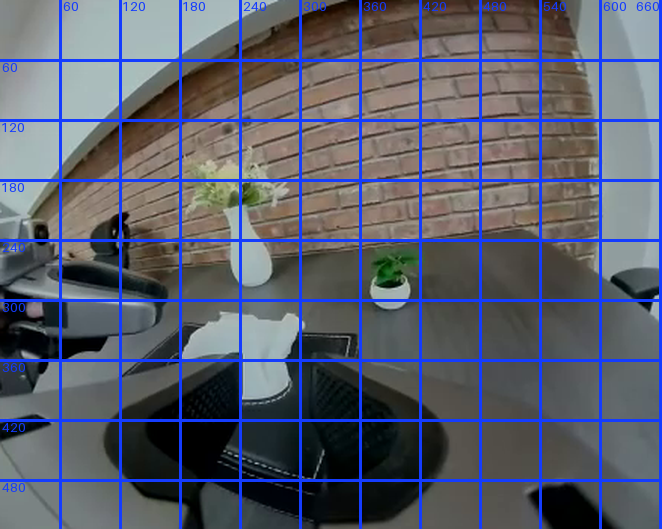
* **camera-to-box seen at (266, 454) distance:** 10 cm
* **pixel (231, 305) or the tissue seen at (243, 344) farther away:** pixel (231, 305)
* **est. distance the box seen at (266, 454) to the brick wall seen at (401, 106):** 68 cm
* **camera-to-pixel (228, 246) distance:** 73 cm
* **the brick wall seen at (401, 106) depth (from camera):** 50 cm
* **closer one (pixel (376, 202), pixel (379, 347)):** pixel (379, 347)
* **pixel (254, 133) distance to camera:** 57 cm
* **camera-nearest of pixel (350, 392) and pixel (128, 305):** pixel (350, 392)
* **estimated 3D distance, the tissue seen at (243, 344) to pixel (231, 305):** 33 cm
